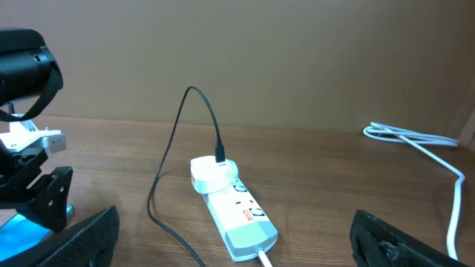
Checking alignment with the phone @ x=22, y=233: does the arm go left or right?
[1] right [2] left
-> [2] left
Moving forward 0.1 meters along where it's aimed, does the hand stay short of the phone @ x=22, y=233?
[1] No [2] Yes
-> [2] Yes
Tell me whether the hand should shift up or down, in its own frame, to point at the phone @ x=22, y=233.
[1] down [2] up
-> [1] down
